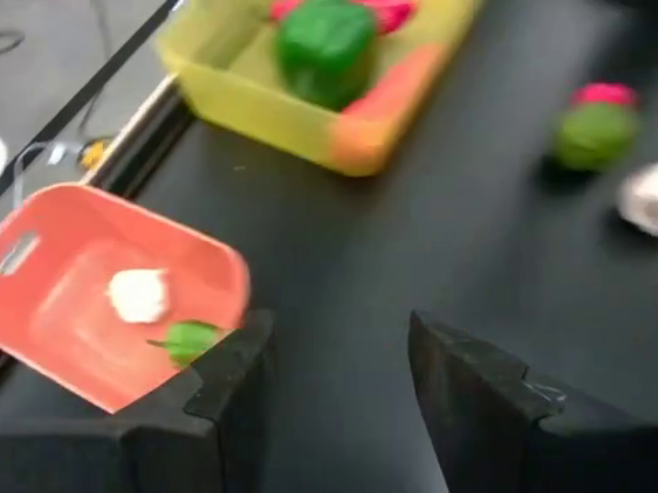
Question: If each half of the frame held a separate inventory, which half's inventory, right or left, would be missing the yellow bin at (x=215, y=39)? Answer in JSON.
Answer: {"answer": "right"}

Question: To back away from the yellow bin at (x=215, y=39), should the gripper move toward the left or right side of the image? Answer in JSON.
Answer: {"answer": "right"}

